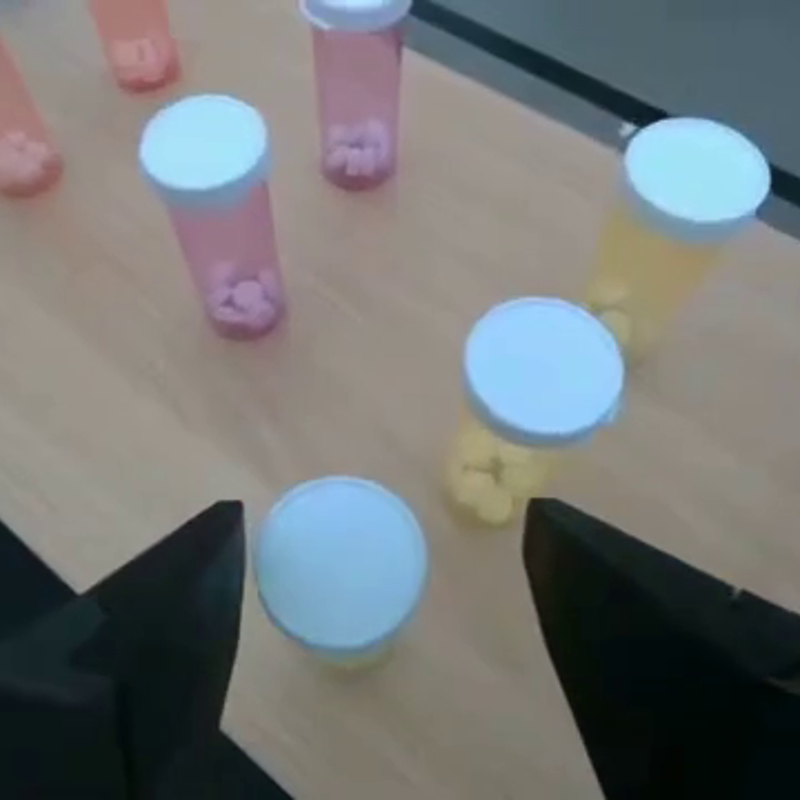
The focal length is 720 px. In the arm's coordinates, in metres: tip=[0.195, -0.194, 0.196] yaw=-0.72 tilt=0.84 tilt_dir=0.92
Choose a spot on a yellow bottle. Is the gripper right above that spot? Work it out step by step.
Yellow bottle: at (341, 565)
Going straight down, the gripper lands at: (384, 525)
Error right in the image ~ -0.007 m
Error up in the image ~ -0.007 m
Image right, in the arm's axes = (cos(yaw), sin(yaw)) = (cos(-0.72), sin(-0.72)) = (0.752, -0.659)
Image up, in the arm's axes = (-sin(yaw), cos(yaw)) = (0.659, 0.752)
Move = error right * image right + error up * image up = -0.007 * (0.752, -0.659) + (-0.007) * (0.659, 0.752) = (-0.010, -0.001) m
New position = tip + move = (0.195, -0.194) + (-0.010, -0.001) = (0.185, -0.195) m
Distance to move = sqrt((-0.010)**2 + (-0.001)**2) = 0.010 m
Lined up (within 0.02 m)? 0.010 < 0.02, so yes
